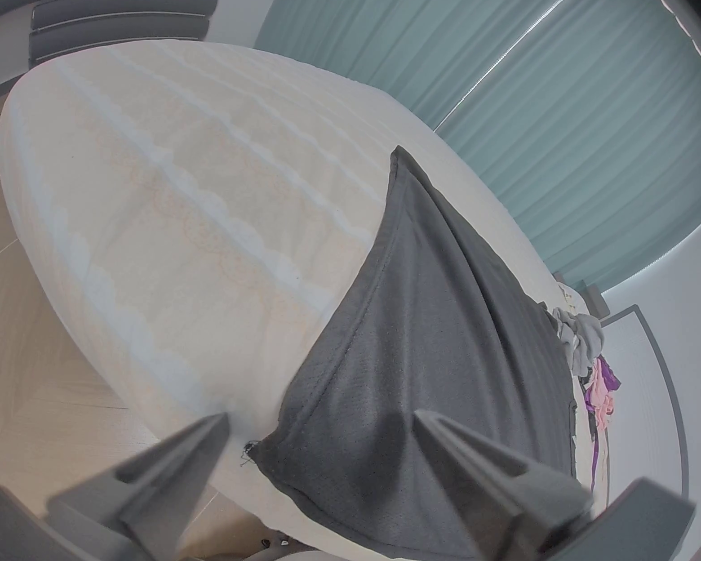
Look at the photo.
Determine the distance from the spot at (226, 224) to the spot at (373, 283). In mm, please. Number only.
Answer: 100
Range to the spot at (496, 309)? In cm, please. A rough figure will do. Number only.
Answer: 27
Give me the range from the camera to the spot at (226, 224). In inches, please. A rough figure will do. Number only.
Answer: 5
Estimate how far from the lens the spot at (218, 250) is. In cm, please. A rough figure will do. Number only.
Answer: 11
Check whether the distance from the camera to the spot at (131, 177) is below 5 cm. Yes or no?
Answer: no
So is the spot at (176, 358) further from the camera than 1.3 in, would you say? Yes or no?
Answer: yes
